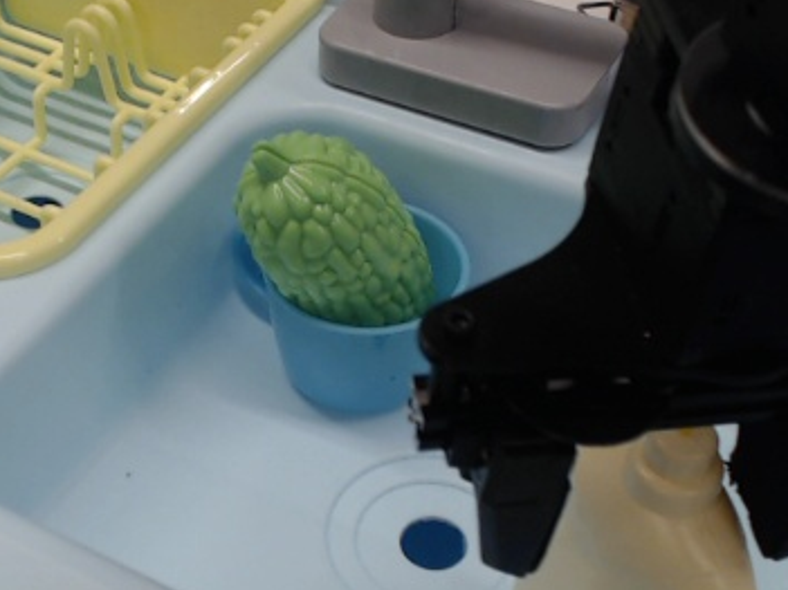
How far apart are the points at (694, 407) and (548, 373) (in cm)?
2.6
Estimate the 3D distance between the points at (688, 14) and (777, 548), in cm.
11.7
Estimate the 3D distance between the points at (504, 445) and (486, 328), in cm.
2.0
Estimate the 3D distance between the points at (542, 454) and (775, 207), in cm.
6.1
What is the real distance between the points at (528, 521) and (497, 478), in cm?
1.6
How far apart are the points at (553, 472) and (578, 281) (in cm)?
3.2
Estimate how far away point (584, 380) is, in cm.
23.5
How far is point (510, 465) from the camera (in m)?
0.225
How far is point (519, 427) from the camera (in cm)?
22.4
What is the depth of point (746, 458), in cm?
27.8
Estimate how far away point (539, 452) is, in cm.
22.4
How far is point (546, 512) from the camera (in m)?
0.239
